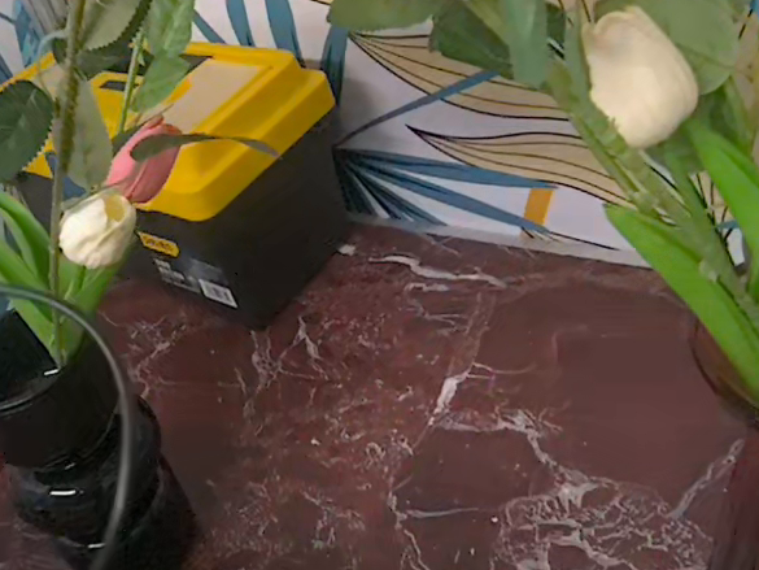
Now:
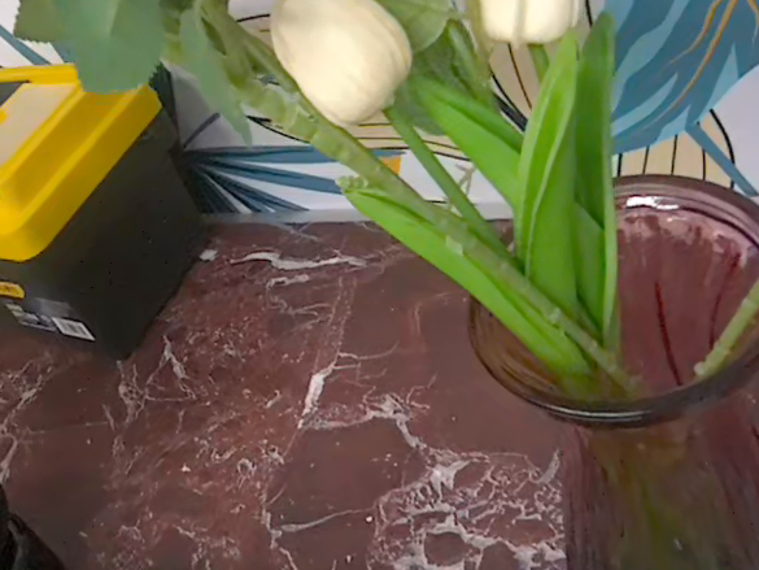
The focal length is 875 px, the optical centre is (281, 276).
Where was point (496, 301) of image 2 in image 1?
[725, 329]
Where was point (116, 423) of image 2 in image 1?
[247, 388]
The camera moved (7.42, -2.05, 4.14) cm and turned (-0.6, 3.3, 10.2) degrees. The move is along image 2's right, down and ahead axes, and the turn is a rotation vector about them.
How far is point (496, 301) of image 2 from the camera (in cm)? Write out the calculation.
Match in image 1: (725, 329)
Lens distortion: small
Corrected for the turn = (725, 329) rotated by (0.6, -3.3, -10.2) degrees = (665, 246)
Parallax in x = 665 - 496 = 169 px
Pixels from centre = 665 - 281 = 384 px
Depth = (focal length × move right - pixels from centre × move ahead) / parallax = (875 × 7.42 - 384 × 4.14) / 169 = (6492.5 - 1589.76) / 169 = 4902.74 / 169 = 29.0 cm
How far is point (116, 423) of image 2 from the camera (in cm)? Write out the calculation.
Match in image 1: (247, 388)
Lens distortion: small, but non-square pixels can throw off triangulation
Depth by eye ≈ 67.7 cm
